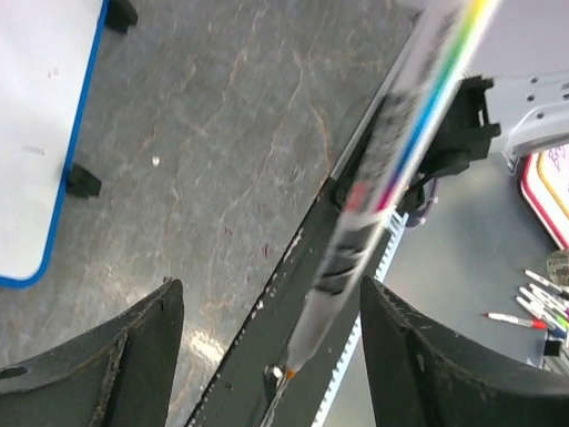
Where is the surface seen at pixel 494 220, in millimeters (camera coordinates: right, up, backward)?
(337, -11, -704)

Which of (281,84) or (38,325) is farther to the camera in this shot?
(281,84)

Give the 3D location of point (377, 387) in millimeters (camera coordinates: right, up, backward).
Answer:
(26, -49, -120)

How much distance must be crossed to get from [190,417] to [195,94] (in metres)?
0.285

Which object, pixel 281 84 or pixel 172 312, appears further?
pixel 281 84

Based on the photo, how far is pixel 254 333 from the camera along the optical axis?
396 millimetres

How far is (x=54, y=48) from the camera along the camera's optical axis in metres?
0.296

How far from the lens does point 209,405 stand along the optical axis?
355mm

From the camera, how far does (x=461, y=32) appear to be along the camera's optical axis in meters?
0.078

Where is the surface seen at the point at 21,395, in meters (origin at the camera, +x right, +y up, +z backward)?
(-0.035, -0.024, -0.056)

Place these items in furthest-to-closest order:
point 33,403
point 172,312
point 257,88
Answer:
point 257,88
point 172,312
point 33,403

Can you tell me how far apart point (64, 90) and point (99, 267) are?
13.0 cm

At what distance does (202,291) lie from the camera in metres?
0.373

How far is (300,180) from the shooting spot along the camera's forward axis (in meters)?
0.469

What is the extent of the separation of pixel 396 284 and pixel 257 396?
23.0 cm

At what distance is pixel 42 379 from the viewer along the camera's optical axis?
0.219 feet

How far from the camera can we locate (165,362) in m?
0.127

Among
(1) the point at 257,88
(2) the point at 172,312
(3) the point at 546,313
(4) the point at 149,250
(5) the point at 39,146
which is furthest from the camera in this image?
(3) the point at 546,313

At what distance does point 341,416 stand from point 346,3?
0.504m

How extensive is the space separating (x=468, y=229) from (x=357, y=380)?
1.040ft

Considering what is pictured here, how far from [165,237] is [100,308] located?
77mm

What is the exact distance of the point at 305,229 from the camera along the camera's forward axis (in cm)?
45.9

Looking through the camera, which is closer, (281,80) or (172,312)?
(172,312)
